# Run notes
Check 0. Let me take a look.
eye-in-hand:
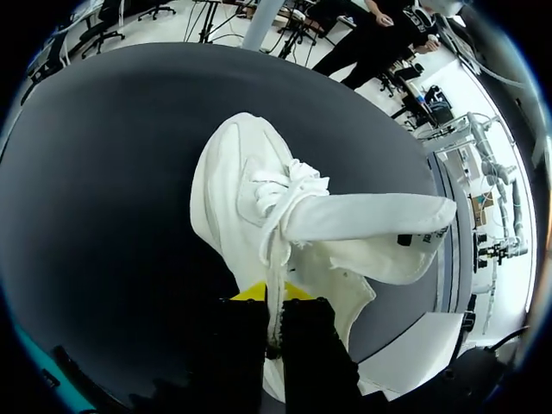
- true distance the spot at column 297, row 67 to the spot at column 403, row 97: 511.9cm
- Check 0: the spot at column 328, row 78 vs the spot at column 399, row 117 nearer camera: the spot at column 328, row 78
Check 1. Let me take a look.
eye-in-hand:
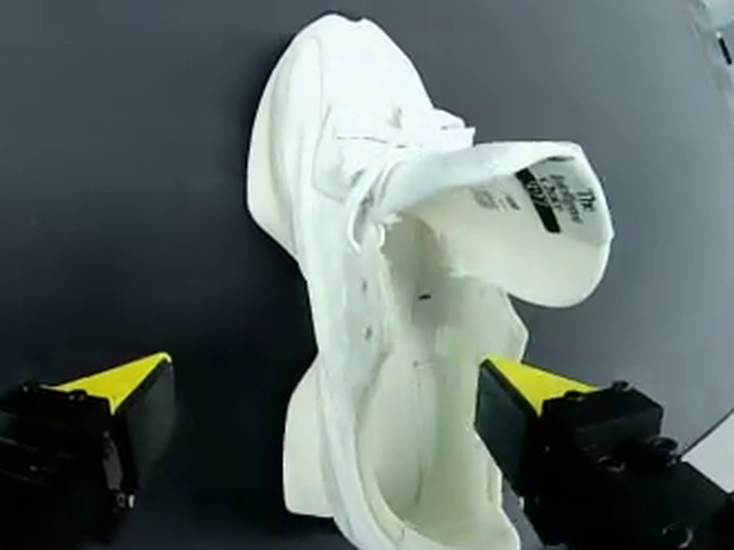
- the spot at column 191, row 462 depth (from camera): 22.2cm
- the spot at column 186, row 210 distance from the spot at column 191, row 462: 13.6cm
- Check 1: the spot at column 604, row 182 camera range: 37.2cm
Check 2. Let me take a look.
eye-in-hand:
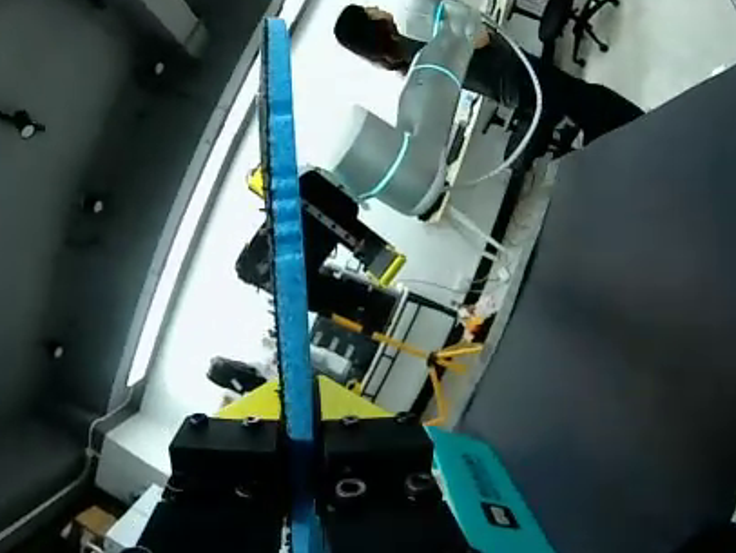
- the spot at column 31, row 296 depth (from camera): 211.4cm
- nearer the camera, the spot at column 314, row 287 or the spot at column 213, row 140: the spot at column 314, row 287
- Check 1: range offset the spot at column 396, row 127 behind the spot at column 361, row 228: 3.6cm
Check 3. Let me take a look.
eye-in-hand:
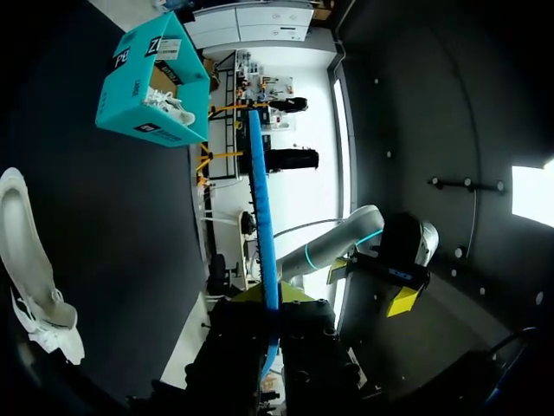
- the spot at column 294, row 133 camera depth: 305.1cm
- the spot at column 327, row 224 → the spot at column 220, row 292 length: 225.3cm
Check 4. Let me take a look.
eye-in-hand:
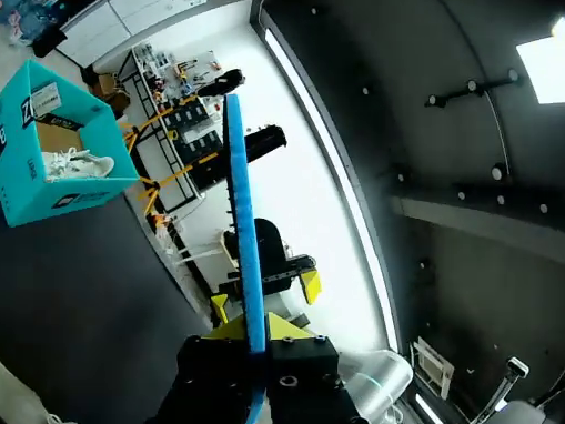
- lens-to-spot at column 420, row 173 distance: 263.2cm
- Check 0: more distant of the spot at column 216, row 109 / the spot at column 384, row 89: the spot at column 384, row 89
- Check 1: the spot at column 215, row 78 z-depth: 24.2cm
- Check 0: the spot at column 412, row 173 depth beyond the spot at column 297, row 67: 10.6cm
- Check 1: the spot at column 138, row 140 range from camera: 22.2cm
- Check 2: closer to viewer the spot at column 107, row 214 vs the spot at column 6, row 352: the spot at column 6, row 352
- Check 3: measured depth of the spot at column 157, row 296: 43.9cm
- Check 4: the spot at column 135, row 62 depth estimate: 209.0cm
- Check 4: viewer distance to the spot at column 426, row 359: 281.1cm
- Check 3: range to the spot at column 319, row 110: 303.4cm
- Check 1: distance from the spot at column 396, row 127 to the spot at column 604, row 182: 26.3cm
